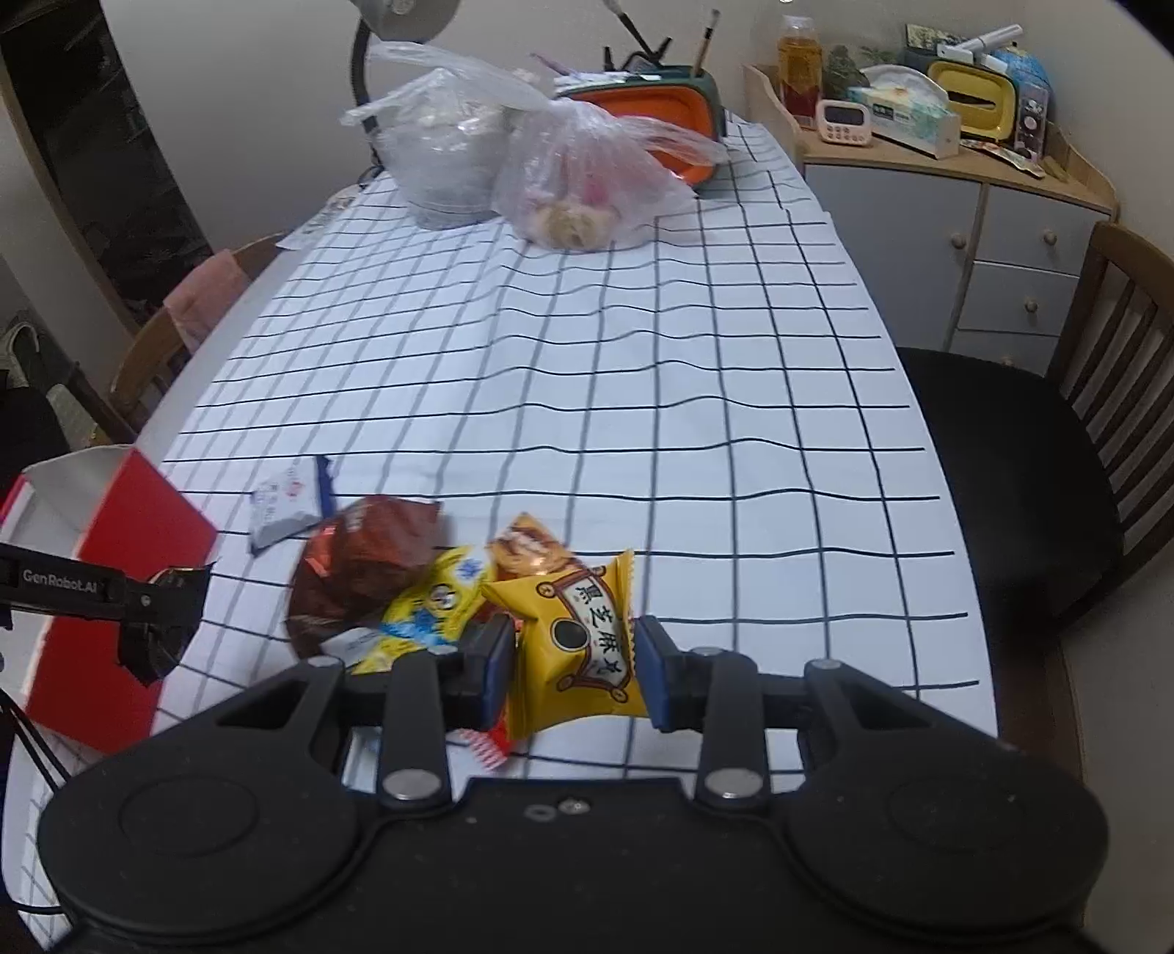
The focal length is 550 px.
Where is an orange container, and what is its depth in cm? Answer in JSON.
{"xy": [674, 104], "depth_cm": 45.3}
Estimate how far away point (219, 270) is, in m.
0.726
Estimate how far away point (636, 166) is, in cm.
42.9
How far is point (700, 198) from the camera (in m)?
0.541
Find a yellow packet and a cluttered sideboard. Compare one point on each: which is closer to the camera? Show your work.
Yellow packet: at (572, 664), depth ≈ 12.8 cm
Cluttered sideboard: at (968, 253), depth ≈ 59.7 cm
Comparison: 12.8 < 59.7
Closer to the camera: yellow packet
